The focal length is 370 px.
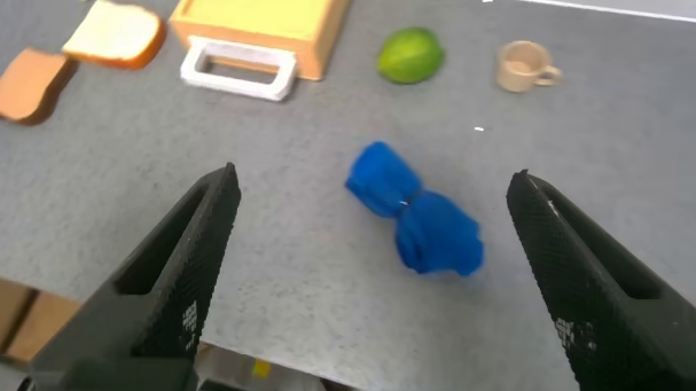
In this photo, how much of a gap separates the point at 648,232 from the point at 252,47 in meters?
0.510

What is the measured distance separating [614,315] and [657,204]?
452 mm

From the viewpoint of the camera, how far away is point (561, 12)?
526mm

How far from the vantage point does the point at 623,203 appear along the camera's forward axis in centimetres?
42.0

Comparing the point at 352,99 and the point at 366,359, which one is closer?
the point at 366,359

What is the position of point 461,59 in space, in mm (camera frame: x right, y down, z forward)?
(155, -186, 509)

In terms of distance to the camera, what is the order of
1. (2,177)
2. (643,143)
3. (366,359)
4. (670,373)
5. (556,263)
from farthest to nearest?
1. (2,177)
2. (643,143)
3. (366,359)
4. (556,263)
5. (670,373)

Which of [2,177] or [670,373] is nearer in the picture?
[670,373]

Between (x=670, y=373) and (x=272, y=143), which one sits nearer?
(x=670, y=373)

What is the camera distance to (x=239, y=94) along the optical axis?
51.5 cm

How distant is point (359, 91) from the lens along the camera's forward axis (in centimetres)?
50.3

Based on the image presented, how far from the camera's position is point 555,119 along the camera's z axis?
46.5cm

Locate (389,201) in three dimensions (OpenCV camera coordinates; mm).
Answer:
(44, 6, 395)

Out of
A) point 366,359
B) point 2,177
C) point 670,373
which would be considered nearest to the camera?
point 670,373

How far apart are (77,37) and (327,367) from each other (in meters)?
0.591

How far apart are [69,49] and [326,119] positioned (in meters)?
0.405

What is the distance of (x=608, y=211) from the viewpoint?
418mm

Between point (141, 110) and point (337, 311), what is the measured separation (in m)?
0.389

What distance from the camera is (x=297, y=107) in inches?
19.72

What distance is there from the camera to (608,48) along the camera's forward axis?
498 mm

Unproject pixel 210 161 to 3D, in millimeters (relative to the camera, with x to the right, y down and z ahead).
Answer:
(-178, -44, 480)

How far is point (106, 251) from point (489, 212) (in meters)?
0.459

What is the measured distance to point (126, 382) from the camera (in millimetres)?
58
